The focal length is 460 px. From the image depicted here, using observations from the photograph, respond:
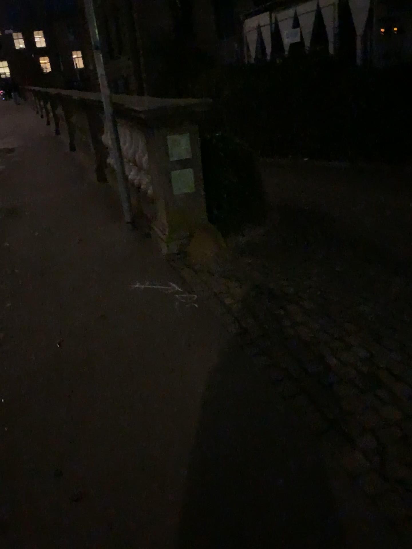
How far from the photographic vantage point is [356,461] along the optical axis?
63.2 inches

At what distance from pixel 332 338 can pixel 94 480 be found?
1335mm

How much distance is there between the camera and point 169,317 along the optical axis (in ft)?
8.64

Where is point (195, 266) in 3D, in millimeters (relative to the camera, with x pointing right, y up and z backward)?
(-70, 18, -3271)

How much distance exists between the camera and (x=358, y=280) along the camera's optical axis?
3.10m

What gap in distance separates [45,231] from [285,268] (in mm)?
2389

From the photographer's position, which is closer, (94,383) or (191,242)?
(94,383)

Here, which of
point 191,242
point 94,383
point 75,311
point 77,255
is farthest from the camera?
point 77,255

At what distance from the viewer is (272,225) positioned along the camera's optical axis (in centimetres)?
450

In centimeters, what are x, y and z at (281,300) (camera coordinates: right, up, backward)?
(46, -19, -278)

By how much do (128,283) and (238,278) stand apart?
0.74 meters

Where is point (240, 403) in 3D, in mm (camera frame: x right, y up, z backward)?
(149, -570, -1926)

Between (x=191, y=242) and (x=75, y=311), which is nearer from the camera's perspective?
(x=75, y=311)

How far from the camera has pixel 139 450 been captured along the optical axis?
1.74 m

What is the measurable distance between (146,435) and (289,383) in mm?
664

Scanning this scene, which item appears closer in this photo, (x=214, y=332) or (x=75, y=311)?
(x=214, y=332)

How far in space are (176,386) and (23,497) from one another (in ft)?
2.42

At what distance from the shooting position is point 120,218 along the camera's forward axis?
14.4ft

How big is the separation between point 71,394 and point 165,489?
73 cm

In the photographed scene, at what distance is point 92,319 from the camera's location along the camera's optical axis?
106 inches

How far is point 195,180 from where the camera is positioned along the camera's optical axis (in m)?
3.39

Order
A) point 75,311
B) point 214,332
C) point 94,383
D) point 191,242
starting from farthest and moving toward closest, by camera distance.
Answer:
point 191,242
point 75,311
point 214,332
point 94,383

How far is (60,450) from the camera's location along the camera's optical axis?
1.78 m
